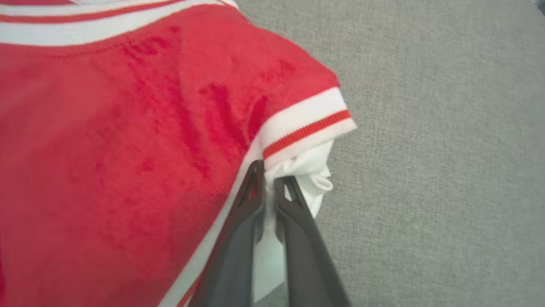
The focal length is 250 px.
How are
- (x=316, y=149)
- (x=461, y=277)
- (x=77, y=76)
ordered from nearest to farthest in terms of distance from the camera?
(x=316, y=149)
(x=77, y=76)
(x=461, y=277)

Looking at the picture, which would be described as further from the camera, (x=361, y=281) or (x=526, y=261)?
(x=526, y=261)

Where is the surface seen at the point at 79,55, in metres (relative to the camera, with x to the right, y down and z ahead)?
(-0.104, -0.052, 0.126)

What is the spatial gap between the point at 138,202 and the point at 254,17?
13.2 cm

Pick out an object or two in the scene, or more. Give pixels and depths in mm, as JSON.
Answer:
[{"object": "shirt", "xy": [85, 141], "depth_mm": 125}]

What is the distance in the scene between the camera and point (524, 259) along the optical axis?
16.6cm

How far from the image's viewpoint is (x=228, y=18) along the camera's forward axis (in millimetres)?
145

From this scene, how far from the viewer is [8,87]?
11.9 centimetres

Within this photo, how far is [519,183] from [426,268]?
9.6cm

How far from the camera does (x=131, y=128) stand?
0.130 meters

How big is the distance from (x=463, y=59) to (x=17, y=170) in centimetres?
28.1

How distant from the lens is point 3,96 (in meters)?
0.118

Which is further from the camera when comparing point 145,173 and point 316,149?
point 145,173

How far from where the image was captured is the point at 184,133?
0.130 metres

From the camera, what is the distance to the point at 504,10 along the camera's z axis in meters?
0.211

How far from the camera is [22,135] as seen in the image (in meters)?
0.116

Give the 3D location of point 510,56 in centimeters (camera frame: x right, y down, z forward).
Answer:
(18.7, -7.6, 19.7)

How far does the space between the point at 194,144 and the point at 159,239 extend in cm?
4.9
